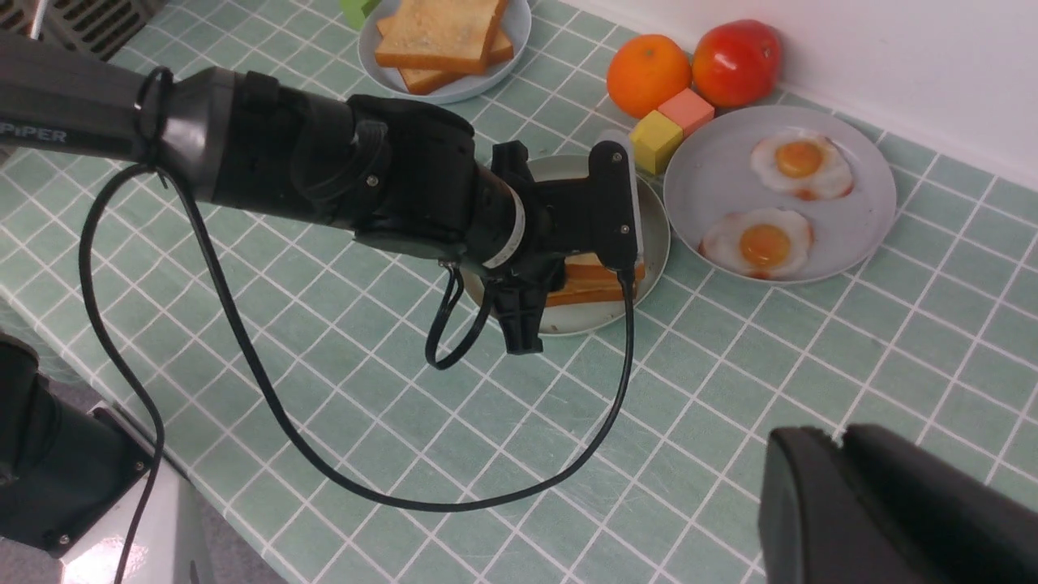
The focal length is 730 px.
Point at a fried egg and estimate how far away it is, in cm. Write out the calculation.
Pixel: (758, 242)
Endpoints: (701, 244), (812, 244)
Size in the image = 812 − 701 = 111 px
Real size ≈ 9.0 cm
Distance from the camera = focal length × real size / size in the image = 730 × 9.0 / 111 = 59.2 cm
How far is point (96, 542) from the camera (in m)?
0.561
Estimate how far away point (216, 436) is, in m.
0.610
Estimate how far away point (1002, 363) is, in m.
0.545
